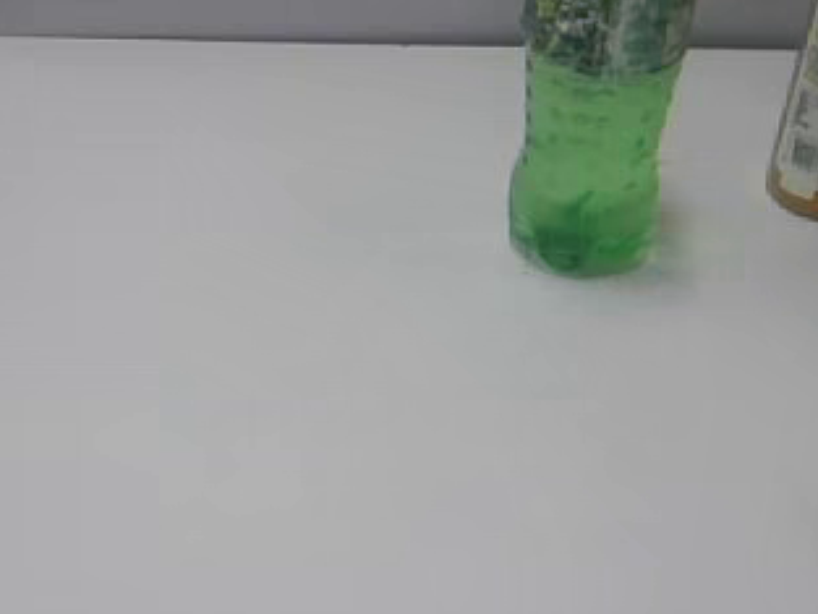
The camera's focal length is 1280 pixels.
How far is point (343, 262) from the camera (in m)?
0.555
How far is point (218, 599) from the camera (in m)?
0.429
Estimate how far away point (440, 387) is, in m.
0.499
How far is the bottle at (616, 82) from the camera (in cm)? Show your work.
True size ≈ 5.6 cm
Endpoints: (526, 69), (670, 91)
Size in the image = √((670 - 526)² + (91 - 69)²) = 146 px
Distance = focal length × true size / size in the image = 1280 × 5.6 / 146 = 49.1 cm
